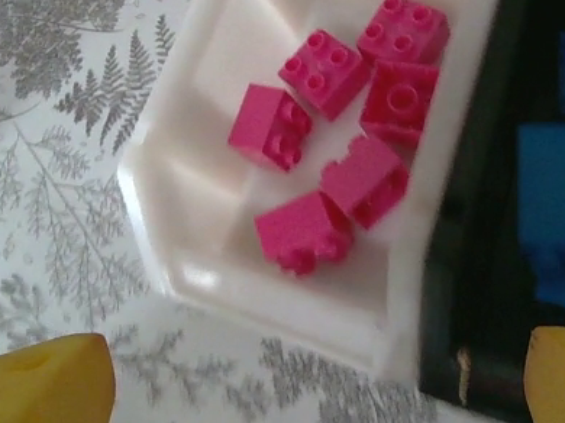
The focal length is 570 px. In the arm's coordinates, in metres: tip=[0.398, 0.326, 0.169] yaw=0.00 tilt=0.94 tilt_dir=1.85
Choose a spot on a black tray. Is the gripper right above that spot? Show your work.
Black tray: at (471, 231)
Spot straight below the gripper: (435, 384)
Error right in the image ~ 0.021 m
Error up in the image ~ 0.040 m
Image right, in the arm's axes = (cos(yaw), sin(yaw)) = (cos(0.00), sin(0.00)) = (1.000, 0.000)
Image up, in the arm's axes = (-sin(yaw), cos(yaw)) = (0.000, 1.000)
Move = error right * image right + error up * image up = 0.021 * (1.000, 0.000) + 0.040 * (0.000, 1.000) = (0.021, 0.040) m
Goal = tip + move = (0.398, 0.326) + (0.021, 0.040) = (0.419, 0.366) m
Distance to move = sqrt(0.021**2 + 0.040**2) = 0.045 m
Lined up (within 0.02 m)? 0.045 >= 0.02, so no
